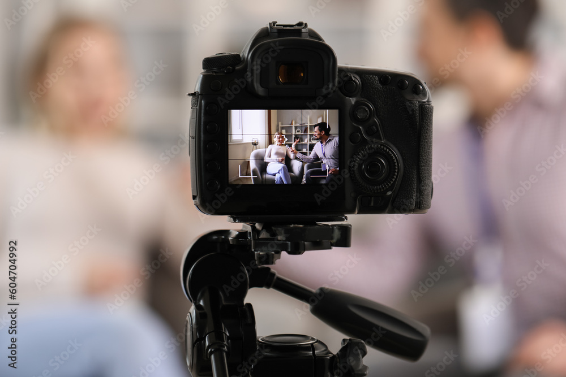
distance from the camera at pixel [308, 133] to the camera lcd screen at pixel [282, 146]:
1.8 cm
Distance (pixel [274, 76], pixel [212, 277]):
13.8 cm
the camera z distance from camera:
49.6 cm
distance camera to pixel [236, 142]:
48.9 cm
